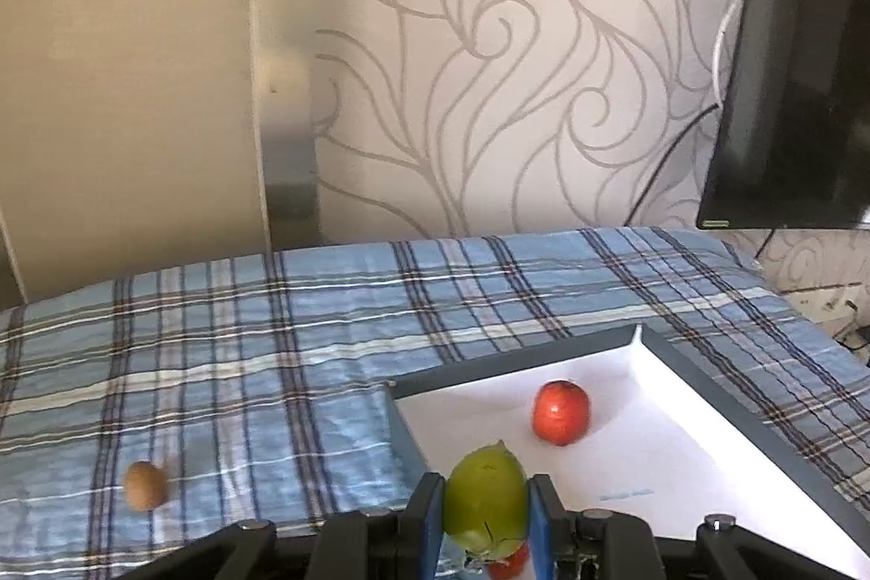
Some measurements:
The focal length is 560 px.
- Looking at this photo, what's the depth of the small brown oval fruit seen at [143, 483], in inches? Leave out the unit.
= 9.5
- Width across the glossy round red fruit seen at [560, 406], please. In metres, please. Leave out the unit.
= 0.031
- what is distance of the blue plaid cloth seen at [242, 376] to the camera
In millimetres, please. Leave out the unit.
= 337
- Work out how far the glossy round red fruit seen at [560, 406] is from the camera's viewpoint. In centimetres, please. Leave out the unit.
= 29.5
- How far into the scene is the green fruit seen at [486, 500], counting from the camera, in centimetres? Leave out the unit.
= 13.4
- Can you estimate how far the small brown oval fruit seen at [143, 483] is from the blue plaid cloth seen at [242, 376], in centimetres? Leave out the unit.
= 11.1
